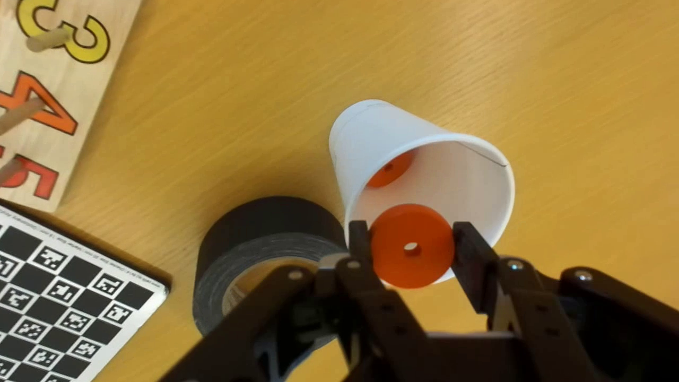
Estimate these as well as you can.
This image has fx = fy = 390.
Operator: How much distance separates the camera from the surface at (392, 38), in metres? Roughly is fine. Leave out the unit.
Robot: 0.25
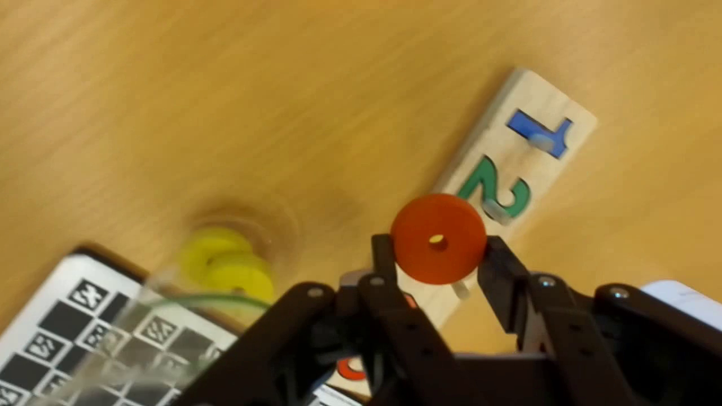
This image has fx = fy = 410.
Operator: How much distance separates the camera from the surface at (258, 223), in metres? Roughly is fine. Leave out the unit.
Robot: 0.22
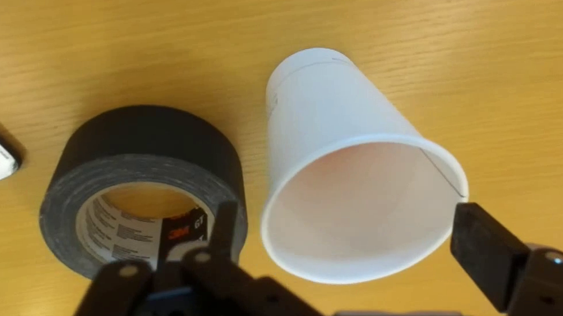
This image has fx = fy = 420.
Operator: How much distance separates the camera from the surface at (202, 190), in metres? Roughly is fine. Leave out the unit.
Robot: 0.24
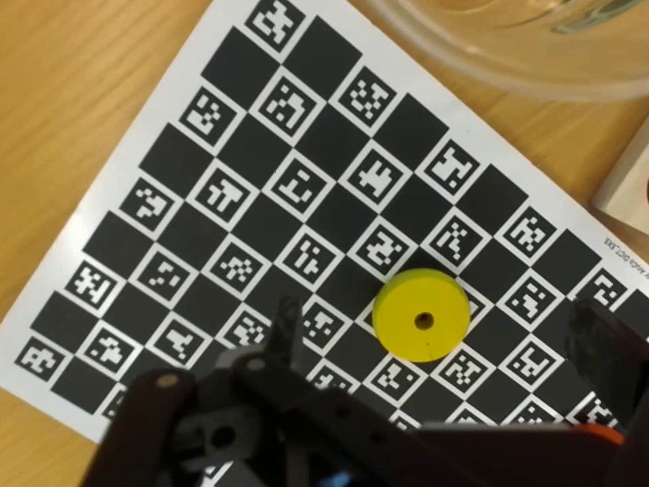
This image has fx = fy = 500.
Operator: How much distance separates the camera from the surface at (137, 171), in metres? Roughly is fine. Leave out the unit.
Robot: 0.18
